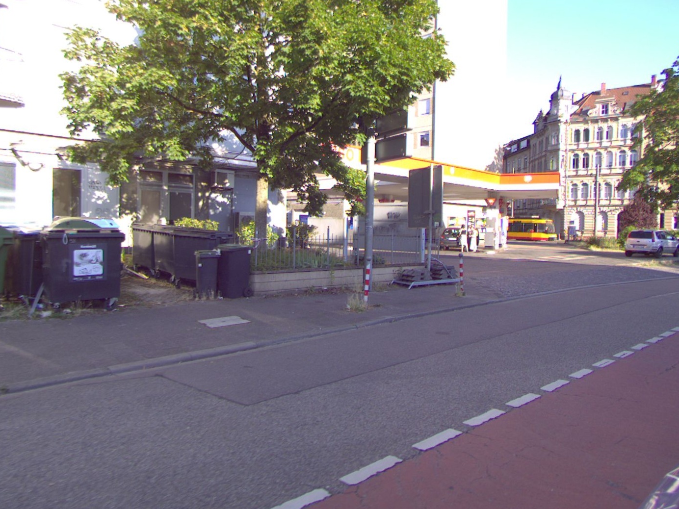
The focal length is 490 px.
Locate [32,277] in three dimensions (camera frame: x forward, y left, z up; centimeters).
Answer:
(773, 515, -38)

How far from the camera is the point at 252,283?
1013 centimetres

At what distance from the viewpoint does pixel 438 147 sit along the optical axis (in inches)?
1686

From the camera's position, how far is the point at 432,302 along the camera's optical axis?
407 inches

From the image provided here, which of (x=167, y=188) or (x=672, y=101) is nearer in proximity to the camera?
(x=167, y=188)

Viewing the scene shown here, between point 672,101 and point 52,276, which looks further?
point 672,101

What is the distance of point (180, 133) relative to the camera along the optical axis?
36.6 ft

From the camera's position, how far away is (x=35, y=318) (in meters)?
7.03

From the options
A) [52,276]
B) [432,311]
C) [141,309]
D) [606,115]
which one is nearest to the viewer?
[52,276]

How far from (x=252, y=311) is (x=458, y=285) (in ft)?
21.9

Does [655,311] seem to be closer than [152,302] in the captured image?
No

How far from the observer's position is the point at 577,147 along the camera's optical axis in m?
73.9

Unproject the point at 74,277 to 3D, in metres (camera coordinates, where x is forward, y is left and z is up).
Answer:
(7.41, 4.21, -0.37)

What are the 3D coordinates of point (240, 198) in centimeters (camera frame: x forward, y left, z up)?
(1750, 365, 195)

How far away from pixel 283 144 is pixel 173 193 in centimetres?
449

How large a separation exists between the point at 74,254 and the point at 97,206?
7.13 m

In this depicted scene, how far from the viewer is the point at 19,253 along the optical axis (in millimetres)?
7723

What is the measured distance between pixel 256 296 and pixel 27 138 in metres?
8.01

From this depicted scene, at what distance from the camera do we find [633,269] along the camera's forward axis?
20.3 metres

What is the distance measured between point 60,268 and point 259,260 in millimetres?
4305

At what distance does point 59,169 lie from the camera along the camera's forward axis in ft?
47.7

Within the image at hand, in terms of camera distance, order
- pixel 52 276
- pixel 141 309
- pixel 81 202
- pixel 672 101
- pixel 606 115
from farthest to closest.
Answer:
pixel 606 115 > pixel 672 101 > pixel 81 202 > pixel 141 309 > pixel 52 276

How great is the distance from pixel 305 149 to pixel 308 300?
441 centimetres
